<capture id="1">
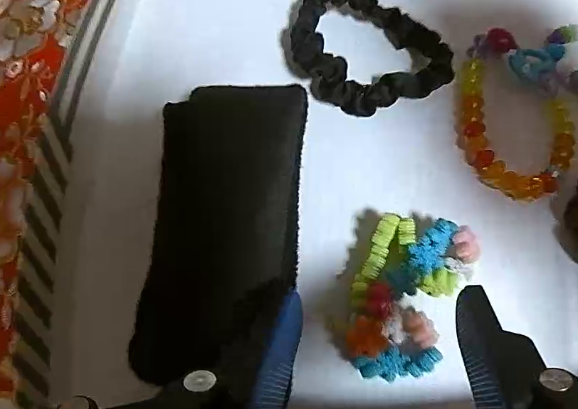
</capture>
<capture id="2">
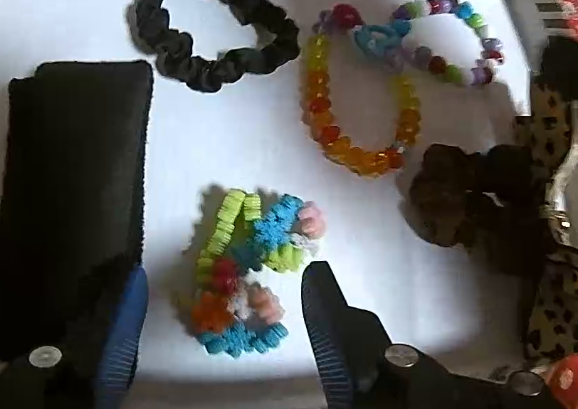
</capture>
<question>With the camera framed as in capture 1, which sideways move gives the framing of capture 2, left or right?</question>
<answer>right</answer>
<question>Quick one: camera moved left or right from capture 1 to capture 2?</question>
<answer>right</answer>
